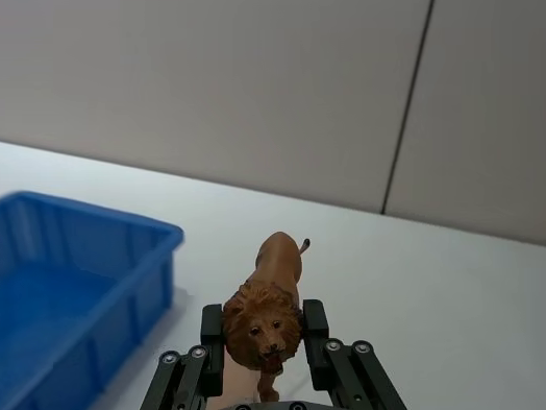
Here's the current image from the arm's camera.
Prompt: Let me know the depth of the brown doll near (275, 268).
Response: approx. 0.168 m

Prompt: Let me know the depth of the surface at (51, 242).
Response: approx. 0.376 m

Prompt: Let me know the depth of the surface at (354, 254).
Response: approx. 0.459 m

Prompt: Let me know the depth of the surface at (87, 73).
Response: approx. 0.567 m

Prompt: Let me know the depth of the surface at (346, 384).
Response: approx. 0.125 m

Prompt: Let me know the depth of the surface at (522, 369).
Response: approx. 0.334 m

